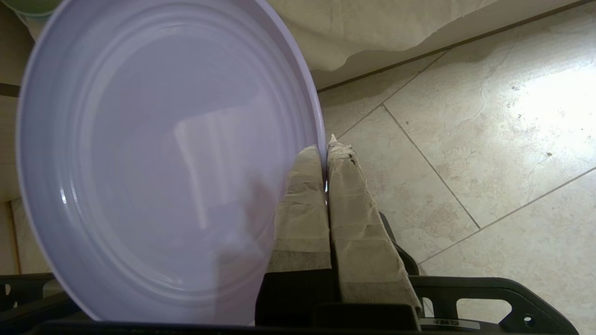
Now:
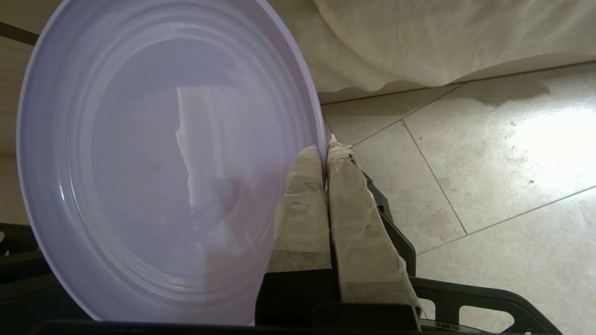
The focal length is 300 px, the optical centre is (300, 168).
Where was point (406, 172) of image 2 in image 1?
[397, 165]
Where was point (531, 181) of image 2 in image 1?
[549, 154]
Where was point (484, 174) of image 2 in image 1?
[490, 153]
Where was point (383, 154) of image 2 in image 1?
[367, 148]
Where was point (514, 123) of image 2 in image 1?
[515, 87]
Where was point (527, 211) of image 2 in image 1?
[549, 190]
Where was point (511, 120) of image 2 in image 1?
[511, 84]
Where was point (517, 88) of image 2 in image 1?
[513, 44]
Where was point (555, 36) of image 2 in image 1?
out of view
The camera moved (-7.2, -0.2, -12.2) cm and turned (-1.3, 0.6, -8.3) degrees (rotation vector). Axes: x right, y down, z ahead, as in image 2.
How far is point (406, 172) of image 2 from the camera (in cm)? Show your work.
Match in image 1: (397, 165)
Lens distortion: small
Corrected for the turn = (397, 165) rotated by (1.3, -0.6, 8.3) degrees = (393, 172)
Disparity in x = 393 - 406 = -13 px
Pixels from centre = 393 - 300 = 93 px
Depth = (focal length * move right - pixels from centre * move ahead) / disparity = (300 * (-7.2) - 93 * (-12.2)) / (-13) = (-2160 - (-1134.6)) / (-13) = -1025.4 / (-13) = 78.9 cm
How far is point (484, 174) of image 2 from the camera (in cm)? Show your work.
Match in image 1: (490, 153)
Lens distortion: small
Corrected for the turn = (490, 153) rotated by (1.3, -0.6, 8.3) degrees = (486, 174)
Disparity in x = 486 - 484 = 2 px, too small to triangulate
Estimated depth ~ 71.1 cm
